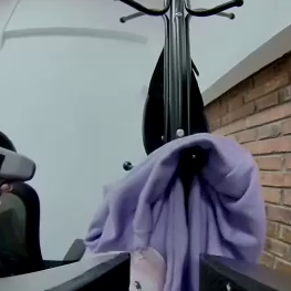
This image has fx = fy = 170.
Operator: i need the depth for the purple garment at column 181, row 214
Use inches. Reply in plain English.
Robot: Roughly 5.0 inches from the viewpoint.
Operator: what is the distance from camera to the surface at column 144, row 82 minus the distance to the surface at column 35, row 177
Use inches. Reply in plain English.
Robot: The gap is 9.6 inches.
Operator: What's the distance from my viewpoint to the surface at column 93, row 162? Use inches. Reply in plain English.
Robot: Maybe 43.1 inches.
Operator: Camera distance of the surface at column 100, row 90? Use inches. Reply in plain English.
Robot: Somewhere near 47.0 inches.
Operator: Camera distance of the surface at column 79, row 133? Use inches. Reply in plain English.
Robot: The depth is 43.7 inches.
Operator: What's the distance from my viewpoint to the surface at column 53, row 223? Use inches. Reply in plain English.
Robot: It's 37.8 inches away.
